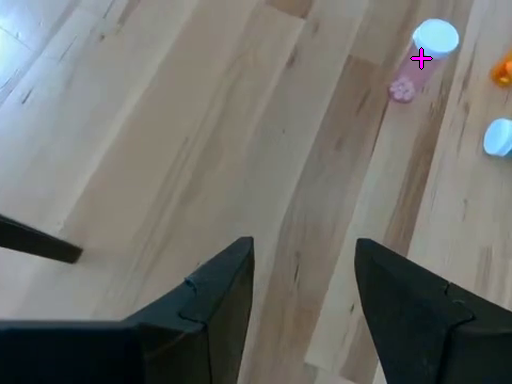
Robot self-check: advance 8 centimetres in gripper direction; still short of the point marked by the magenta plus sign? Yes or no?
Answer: yes
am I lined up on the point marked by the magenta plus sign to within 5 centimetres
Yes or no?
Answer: no
